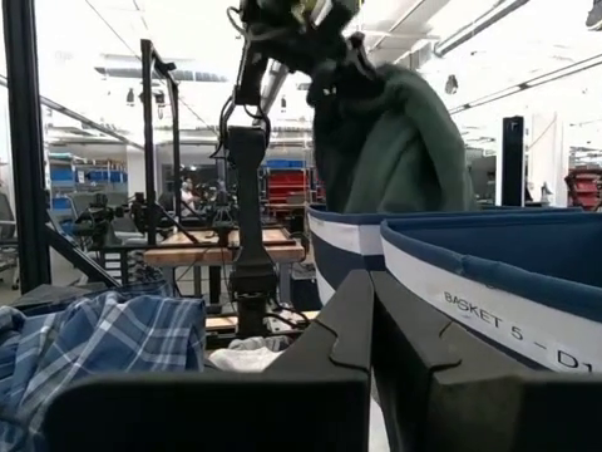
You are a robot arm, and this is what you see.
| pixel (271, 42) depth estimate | 54 centimetres. |
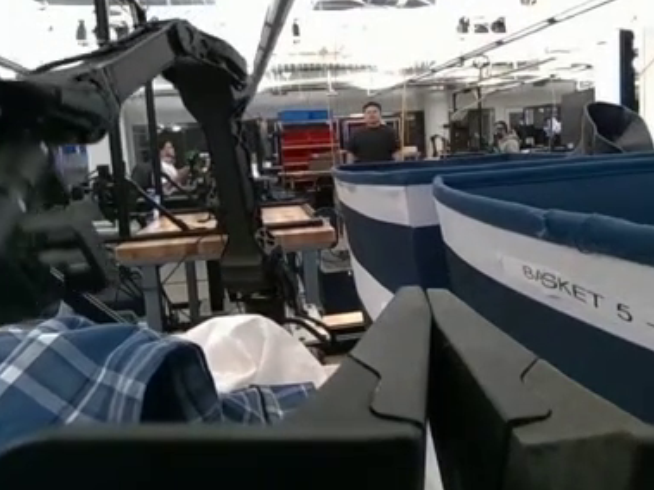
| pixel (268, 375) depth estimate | 48 centimetres. |
